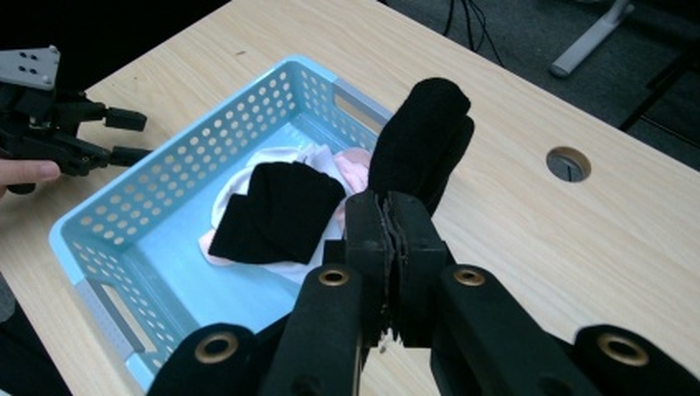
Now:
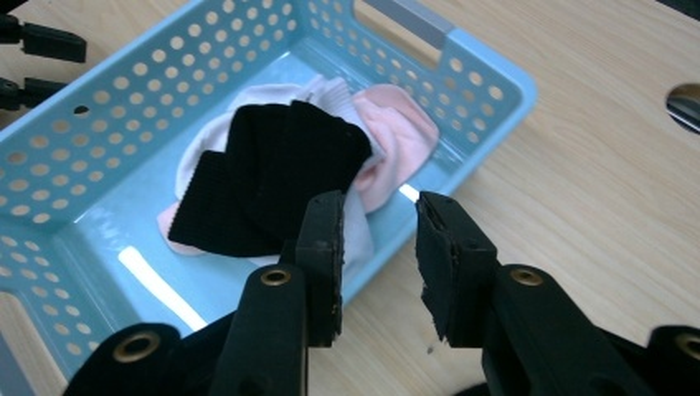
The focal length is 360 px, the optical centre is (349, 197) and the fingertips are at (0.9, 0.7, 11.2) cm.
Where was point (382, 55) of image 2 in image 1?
[353, 129]
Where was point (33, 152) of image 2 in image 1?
[124, 195]
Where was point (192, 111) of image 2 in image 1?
[221, 166]
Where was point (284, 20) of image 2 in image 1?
[287, 103]
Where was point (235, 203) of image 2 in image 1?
[255, 229]
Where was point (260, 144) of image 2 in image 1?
[271, 189]
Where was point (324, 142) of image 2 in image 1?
[314, 189]
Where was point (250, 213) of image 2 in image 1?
[267, 234]
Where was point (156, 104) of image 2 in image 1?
[200, 162]
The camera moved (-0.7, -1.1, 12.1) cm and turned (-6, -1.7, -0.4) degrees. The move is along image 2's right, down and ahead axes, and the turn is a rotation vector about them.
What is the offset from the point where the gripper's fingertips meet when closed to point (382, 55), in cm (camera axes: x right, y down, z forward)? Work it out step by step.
In image 1: (353, 129)
Lens distortion: small
With the camera's turn undone = (353, 129) rotated by (6, 1.7, 0.4) degrees = (365, 89)
Disparity in y = 89 − 55 = 34 px
Pixels from centre = 89 − 197 = -108 px
Depth = (focal length × move down − pixels from centre × move ahead) ÷ disparity = (360 × (-1.1) − (-108) × 12.1) ÷ 34 = (-396 − (-1306.8)) ÷ 34 = 910.8 ÷ 34 = 26.8 cm
Right of the camera = (x − centre x) × depth ÷ focal length = (382 − 349) × 26.8 ÷ 360 = 2.5 cm
Down from the camera = (y − centre y) × depth ÷ focal length = (55 − 197) × 26.8 ÷ 360 = -10.6 cm
From the fingertips = (right, down, depth) − fingertips = (2.5, -10.6, 26.8) − (0.9, 0.7, 11.2) = (1.6, -11.3, 15.6) cm
If I closed now, would that point be between the fingertips? no
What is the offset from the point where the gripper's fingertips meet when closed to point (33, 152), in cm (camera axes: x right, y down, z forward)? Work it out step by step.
In image 1: (124, 195)
Lens distortion: small
With the camera's turn undone = (124, 195) rotated by (6, 1.7, 0.4) degrees = (137, 156)
Disparity in x = 137 − 33 = 104 px
Pixels from centre = 137 − 349 = -212 px
Depth = (focal length × move right − pixels from centre × move ahead) ÷ disparity = (360 × (-0.7) − (-212) × 12.1) ÷ 104 = (-252 − (-2565.2)) ÷ 104 = 2313.2 ÷ 104 = 22.2 cm
Right of the camera ≈ -19.7 cm
Down from the camera ≈ -2.8 cm
From the fingertips = (right, down, depth) − fingertips = (-19.7, -2.8, 22.2) − (0.9, 0.7, 11.2) = (-20.6, -3.5, 11.0) cm
If I closed now, would that point be between the fingertips? no
